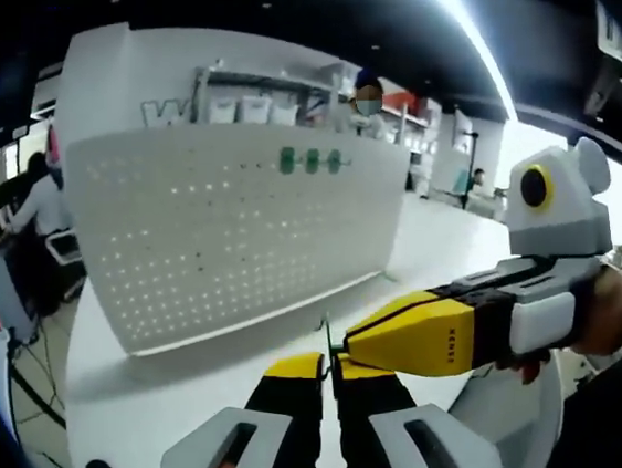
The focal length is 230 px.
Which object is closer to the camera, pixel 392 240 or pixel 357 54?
pixel 392 240

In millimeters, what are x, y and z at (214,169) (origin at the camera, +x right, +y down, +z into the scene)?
(-138, -92, 308)

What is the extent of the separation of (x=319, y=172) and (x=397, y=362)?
383 mm

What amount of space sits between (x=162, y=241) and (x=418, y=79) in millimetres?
4525

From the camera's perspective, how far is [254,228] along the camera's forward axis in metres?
0.383

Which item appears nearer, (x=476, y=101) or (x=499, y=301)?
(x=499, y=301)

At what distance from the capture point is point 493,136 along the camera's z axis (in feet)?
12.342

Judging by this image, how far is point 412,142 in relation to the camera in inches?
155.78

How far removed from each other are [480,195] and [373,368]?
3.920 m

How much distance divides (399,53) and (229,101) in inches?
99.22

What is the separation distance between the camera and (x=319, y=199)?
1.460ft

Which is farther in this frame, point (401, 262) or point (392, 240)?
point (401, 262)

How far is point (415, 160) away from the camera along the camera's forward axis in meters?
4.103

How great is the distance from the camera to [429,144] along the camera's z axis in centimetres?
427.0

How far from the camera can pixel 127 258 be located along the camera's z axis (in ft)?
0.870

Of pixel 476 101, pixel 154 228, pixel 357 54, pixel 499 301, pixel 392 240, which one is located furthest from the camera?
pixel 476 101

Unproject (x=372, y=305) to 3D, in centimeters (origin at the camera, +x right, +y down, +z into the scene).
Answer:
(14.8, 17.2, 53.3)

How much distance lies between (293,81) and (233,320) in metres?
2.560

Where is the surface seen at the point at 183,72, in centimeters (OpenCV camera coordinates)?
(-145.0, -180.9, 188.7)

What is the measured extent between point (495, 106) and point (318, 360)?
5.706 m

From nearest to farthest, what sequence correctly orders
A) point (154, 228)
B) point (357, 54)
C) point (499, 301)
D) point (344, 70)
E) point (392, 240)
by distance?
point (499, 301), point (154, 228), point (392, 240), point (344, 70), point (357, 54)

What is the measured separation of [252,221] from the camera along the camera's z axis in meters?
0.377

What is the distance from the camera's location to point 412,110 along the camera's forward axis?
12.974 ft
